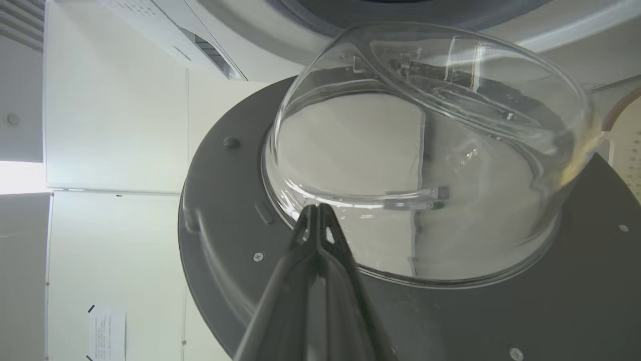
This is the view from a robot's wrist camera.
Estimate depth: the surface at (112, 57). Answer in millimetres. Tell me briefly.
The distance from the camera to the surface at (112, 57) is 1006 millimetres.
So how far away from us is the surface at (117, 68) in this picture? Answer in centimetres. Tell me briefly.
In this image, the depth of the surface at (117, 68) is roughly 101.1 centimetres.
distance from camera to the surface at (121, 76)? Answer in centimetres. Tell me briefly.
In this image, the depth of the surface at (121, 76) is roughly 101.1 centimetres.
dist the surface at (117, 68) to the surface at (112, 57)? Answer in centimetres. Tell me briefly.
The straight-line distance between the surface at (117, 68) and the surface at (112, 57) is 5.1 centimetres.
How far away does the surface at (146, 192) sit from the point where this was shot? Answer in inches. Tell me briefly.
The distance between the lens and the surface at (146, 192) is 41.7 inches.
